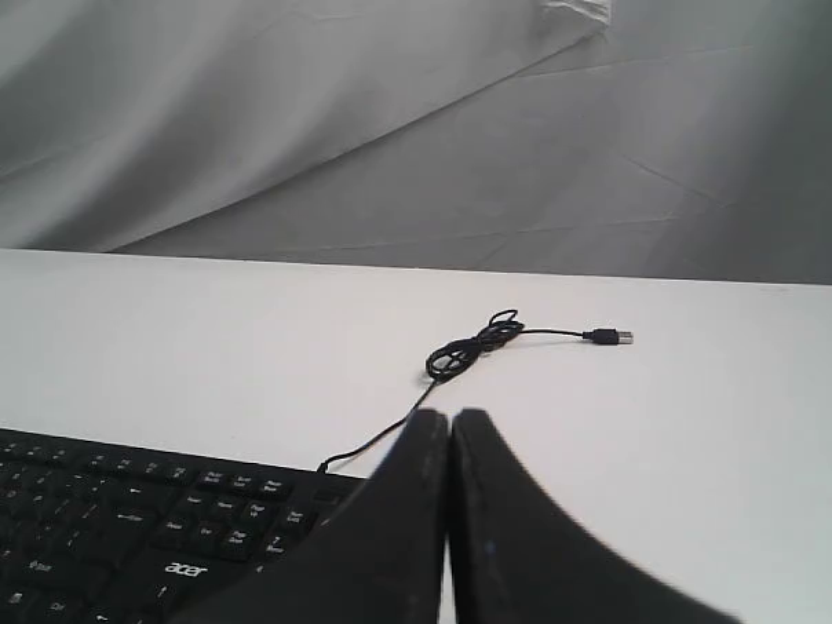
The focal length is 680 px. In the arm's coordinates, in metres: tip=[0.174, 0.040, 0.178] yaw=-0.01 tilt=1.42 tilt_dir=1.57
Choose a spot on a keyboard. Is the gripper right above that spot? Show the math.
Keyboard: at (126, 539)
Where the gripper would land: below the image
Gap right in the image: about -0.166 m
Gap up in the image: about 0.154 m
Image right, in the arm's axes = (cos(yaw), sin(yaw)) = (cos(-0.01), sin(-0.01)) = (1.000, -0.010)
Image up, in the arm's axes = (-sin(yaw), cos(yaw)) = (0.010, 1.000)
Move = gap right * image right + gap up * image up = -0.166 * (1.000, -0.010) + 0.154 * (0.010, 1.000) = (-0.164, 0.156) m
Goal = tip + move = (0.174, 0.040) + (-0.164, 0.156) = (0.010, 0.196) m
Length of the move = sqrt((-0.164)^2 + 0.156^2) = 0.226 m
Lined up (within 0.02 m)? 0.226 >= 0.02, so no
